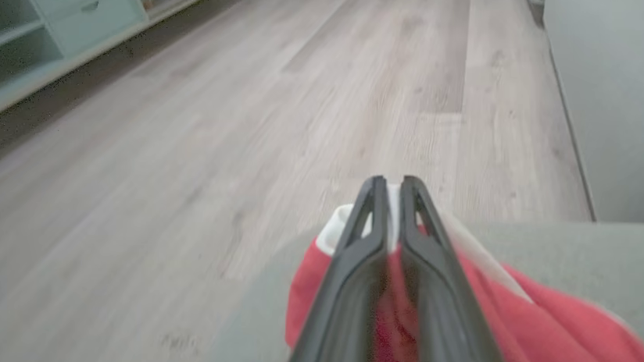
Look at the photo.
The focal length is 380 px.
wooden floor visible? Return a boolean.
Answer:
True
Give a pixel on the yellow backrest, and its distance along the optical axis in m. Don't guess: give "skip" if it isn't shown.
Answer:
skip
